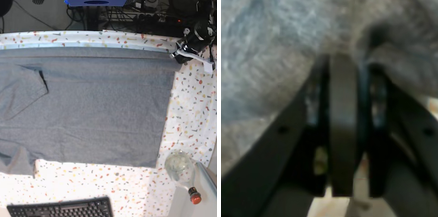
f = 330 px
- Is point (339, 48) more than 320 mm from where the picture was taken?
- No.
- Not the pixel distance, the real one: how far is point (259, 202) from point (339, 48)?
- 83 mm.
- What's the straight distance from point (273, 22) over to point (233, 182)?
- 84 mm.
